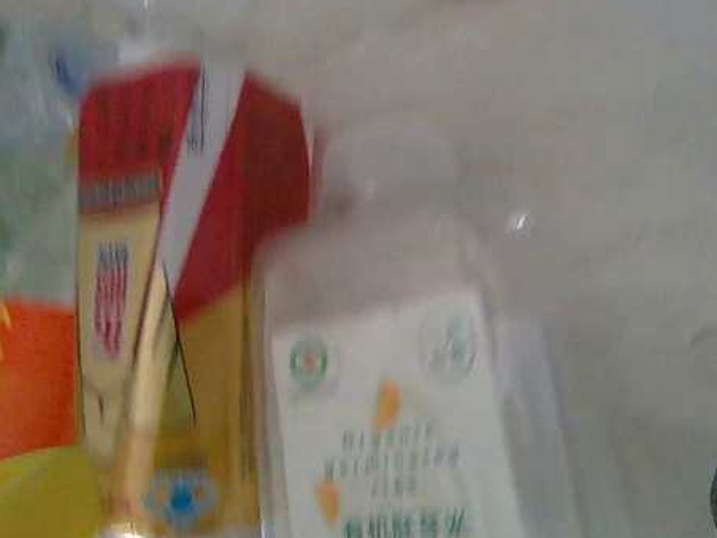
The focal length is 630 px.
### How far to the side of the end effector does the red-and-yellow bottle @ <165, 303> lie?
Left 0.067 m

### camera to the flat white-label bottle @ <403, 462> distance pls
0.146 m

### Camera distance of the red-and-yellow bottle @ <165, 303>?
0.176 m

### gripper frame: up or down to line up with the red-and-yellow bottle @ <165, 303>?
Down

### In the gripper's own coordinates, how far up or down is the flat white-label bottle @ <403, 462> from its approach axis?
Down 0.039 m

